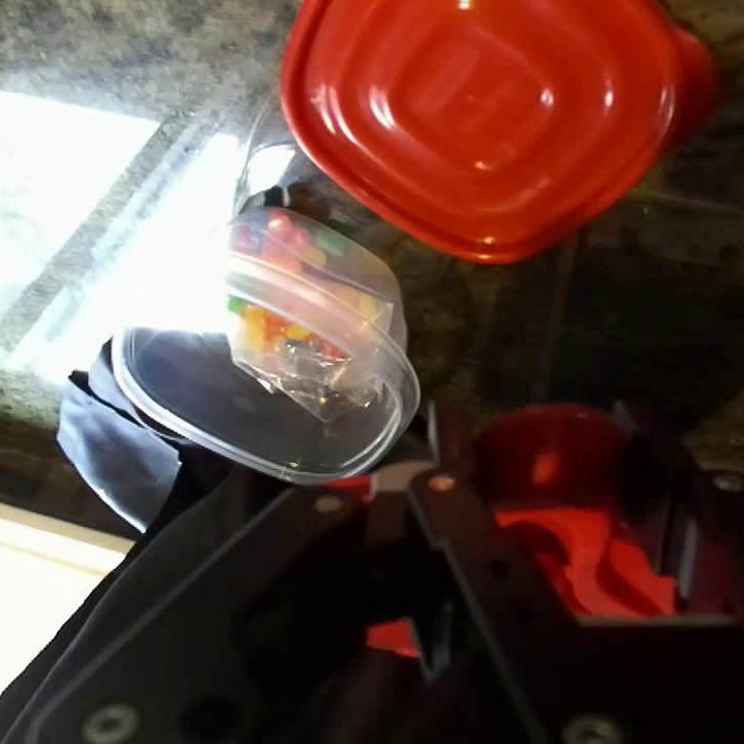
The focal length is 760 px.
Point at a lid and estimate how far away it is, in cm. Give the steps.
Pixel: (478, 110)
Edge pixels: (292, 131), (671, 131)
Size in the image = 671 - 292 = 379 px
Physical size ≈ 16.9 cm
Depth = focal length · physical size / size in the image = 760 · 16.9 / 379 = 33.9 cm
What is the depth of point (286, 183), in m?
0.41
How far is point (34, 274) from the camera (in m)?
0.54
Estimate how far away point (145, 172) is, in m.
0.43
